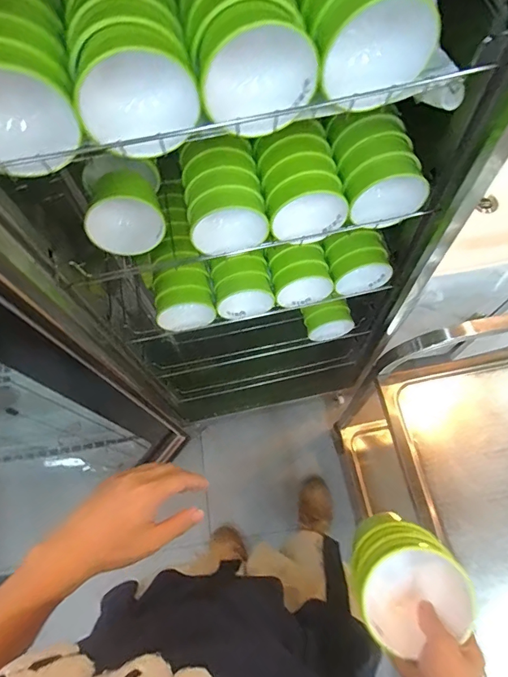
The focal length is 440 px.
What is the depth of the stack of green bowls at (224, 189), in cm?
64.9
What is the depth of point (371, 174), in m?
0.585
